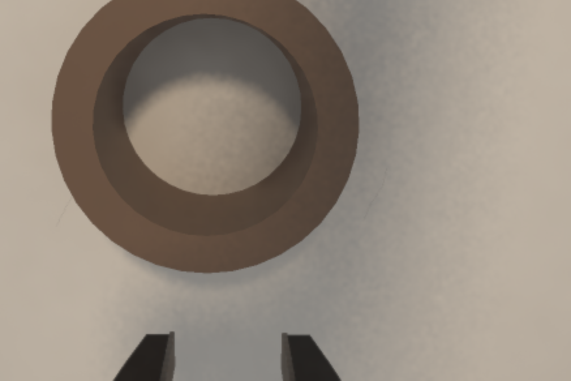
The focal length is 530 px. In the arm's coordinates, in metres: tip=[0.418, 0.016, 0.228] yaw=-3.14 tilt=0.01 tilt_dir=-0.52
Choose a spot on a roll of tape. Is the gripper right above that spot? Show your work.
Roll of tape: pixel (163, 206)
Spot straight below the gripper: (233, 173)
Offset right in the picture ≈ -0.027 m
Offset up in the picture ≈ -0.006 m
Picture right, in the arm's axes = (cos(yaw), sin(yaw)) = (cos(-3.14), sin(-3.14)) = (-1.000, -0.002)
Picture up, in the arm's axes = (-sin(yaw), cos(yaw)) = (0.002, -1.000)
Move = offset right · picture right + offset up · picture up = -0.027 · (-1.000, -0.002) + (-0.006) · (0.002, -1.000) = (0.027, 0.006) m
New position = tip + move = (0.418, 0.016) + (0.027, 0.006) = (0.445, 0.022) m
Distance to move = √(0.027² + 0.006²) = 0.028 m
Lined up (within 0.02 m)? 0.028 ≥ 0.02, so no
